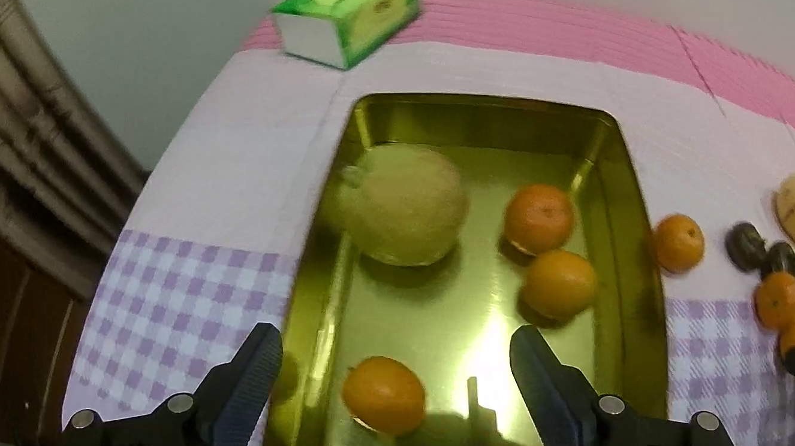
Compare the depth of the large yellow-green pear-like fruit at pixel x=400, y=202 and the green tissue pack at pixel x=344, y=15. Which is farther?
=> The green tissue pack.
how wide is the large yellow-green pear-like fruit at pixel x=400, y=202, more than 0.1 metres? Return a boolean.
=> False
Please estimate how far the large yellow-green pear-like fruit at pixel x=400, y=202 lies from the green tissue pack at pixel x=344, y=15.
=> 221 millimetres.
